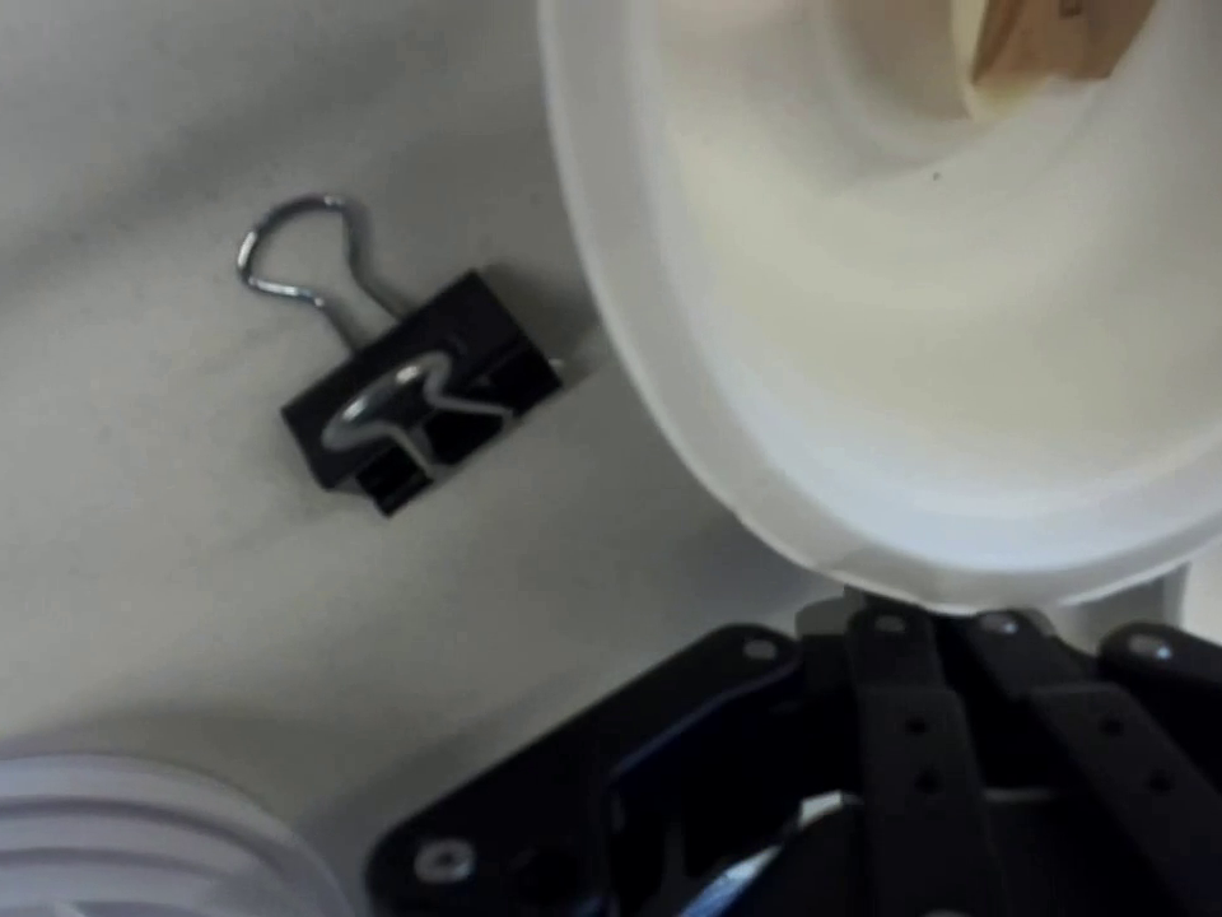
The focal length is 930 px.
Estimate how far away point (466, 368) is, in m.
0.12
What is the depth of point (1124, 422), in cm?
13.6
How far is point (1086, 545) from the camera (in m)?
0.12
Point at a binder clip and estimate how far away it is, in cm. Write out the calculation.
Location: (435, 383)
Opposite edges: (270, 211), (464, 460)
Size in pixels = sqrt((464 - 270)**2 + (460 - 211)**2) = 316 px
Real size ~ 4.0 cm
Distance from the camera = focal length * real size / size in pixels = 930 * 4.0 / 316 = 11.8 cm
